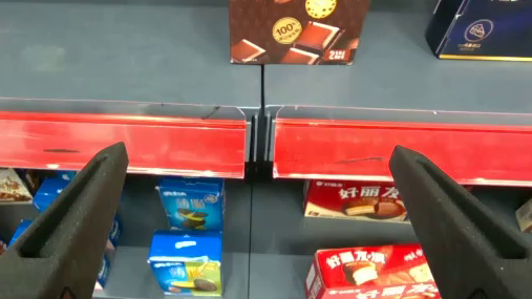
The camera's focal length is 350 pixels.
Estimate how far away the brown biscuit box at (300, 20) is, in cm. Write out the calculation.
True size ≈ 7.8 cm
Edge pixels: (230, 20), (362, 20)
Size in pixels = 362 − 230 = 132 px
Depth = focal length × true size ÷ size in pixels = 350 × 7.8 ÷ 132 = 20.7 cm
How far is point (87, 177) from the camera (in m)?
0.10
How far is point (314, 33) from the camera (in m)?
0.21
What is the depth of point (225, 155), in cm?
20.9
